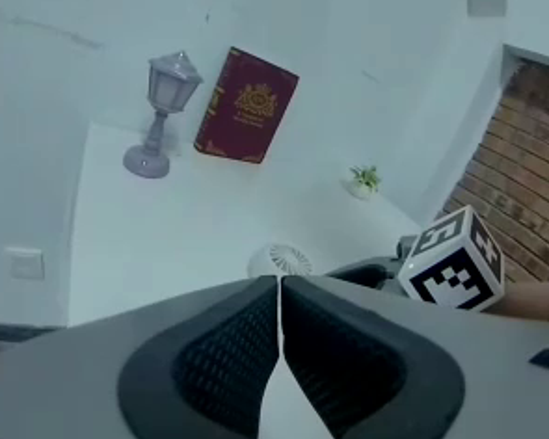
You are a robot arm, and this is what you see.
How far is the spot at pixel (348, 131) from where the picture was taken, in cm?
about 76.0 cm
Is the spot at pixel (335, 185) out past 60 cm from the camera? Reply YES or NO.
YES
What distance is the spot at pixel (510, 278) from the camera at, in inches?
about 34.2 in
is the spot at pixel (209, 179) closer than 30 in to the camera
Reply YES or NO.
YES
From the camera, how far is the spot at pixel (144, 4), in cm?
about 35.2 cm
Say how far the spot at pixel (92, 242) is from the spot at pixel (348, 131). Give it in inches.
about 27.3 in
